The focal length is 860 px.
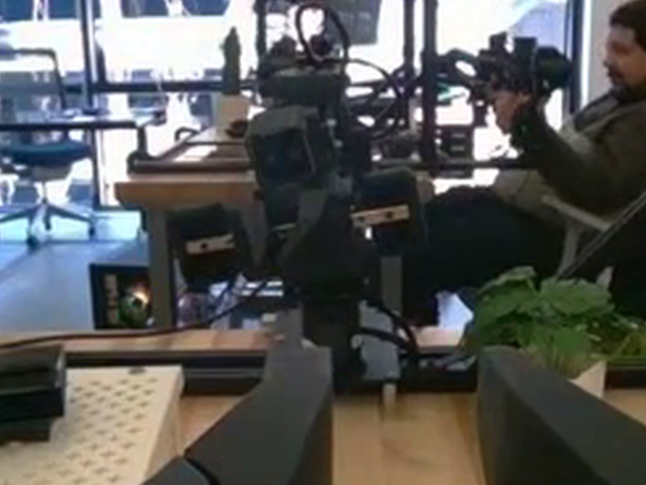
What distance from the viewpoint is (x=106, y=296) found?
9.208 ft

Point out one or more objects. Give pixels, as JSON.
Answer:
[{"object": "person", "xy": [605, 133]}]

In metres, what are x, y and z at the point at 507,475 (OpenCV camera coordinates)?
(0.020, 0.025, 0.092)

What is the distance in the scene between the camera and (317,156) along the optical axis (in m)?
0.640

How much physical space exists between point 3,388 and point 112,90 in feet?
14.234

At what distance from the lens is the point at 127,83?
453.7 centimetres

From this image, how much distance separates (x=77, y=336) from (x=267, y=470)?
96.5 cm

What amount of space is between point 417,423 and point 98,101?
413.0 cm

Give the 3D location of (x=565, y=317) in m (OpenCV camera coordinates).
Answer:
(0.185, 0.057, 0.649)

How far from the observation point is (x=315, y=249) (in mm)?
600

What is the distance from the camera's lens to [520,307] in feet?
2.182

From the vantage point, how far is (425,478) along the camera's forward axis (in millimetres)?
642

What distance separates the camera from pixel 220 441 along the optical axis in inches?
3.07

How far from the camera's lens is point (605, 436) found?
0.078 m
